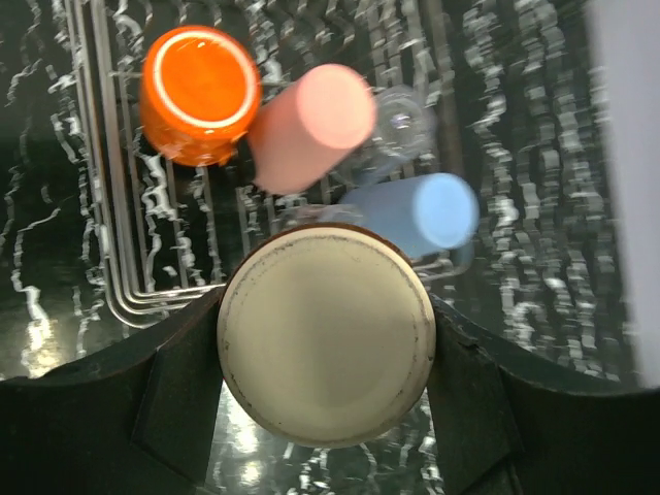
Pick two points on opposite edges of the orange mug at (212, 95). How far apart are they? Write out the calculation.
Real span ~ 8.5 cm
Edge pixels: (140, 95), (261, 95)
Span in the image = 261 - 140 = 121 px
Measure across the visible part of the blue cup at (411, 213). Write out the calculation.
Real span ~ 6.6 cm
Edge pixels: (405, 179), (419, 256)
Span in the image = sqrt((419 - 405)**2 + (256 - 179)**2) = 78 px
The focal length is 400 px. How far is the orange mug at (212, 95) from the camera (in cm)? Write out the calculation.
Distance = focal length * real span / span in the image = 400 * 8.5 / 121 = 28.1 cm
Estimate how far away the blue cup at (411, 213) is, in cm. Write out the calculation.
Distance = focal length * real span / span in the image = 400 * 6.6 / 78 = 33.8 cm
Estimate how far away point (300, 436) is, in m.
0.125
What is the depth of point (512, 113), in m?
0.579
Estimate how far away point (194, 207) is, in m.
0.390
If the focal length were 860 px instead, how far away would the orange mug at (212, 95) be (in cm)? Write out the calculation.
Distance = focal length * real span / span in the image = 860 * 8.5 / 121 = 60.4 cm
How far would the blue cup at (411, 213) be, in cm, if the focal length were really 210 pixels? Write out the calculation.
Distance = focal length * real span / span in the image = 210 * 6.6 / 78 = 17.8 cm
